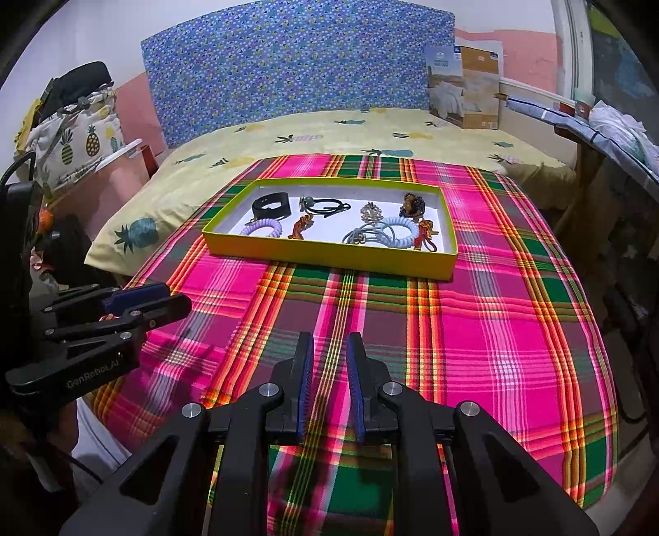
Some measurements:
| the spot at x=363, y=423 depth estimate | 2.6 in. |
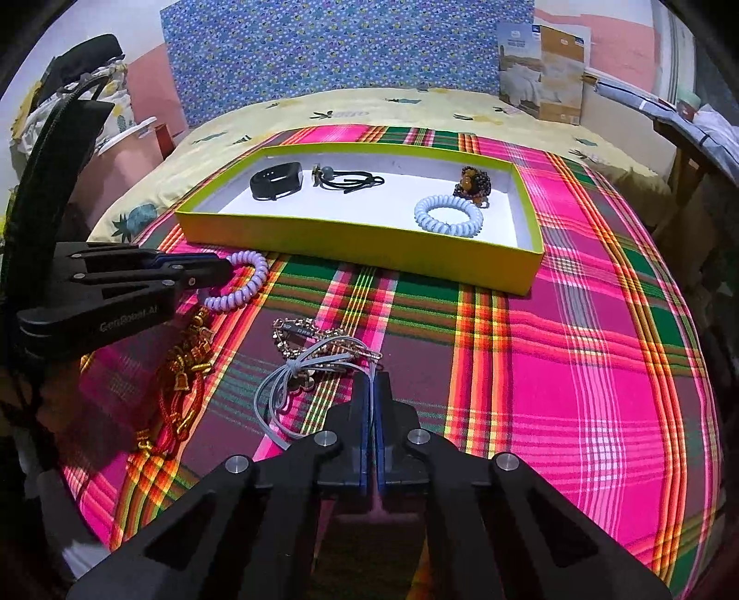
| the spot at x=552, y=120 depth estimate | 35.9 in. |
